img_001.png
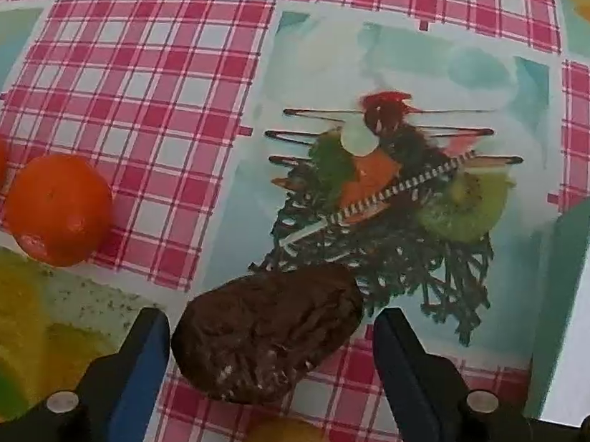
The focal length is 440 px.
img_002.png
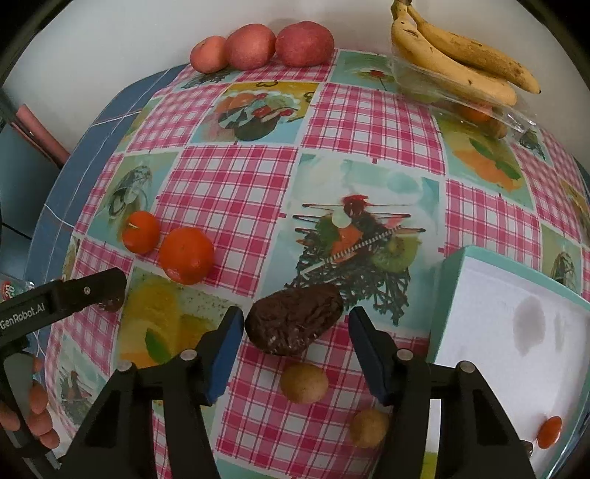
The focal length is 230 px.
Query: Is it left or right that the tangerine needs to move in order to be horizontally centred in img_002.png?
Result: right
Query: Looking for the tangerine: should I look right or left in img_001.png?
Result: left
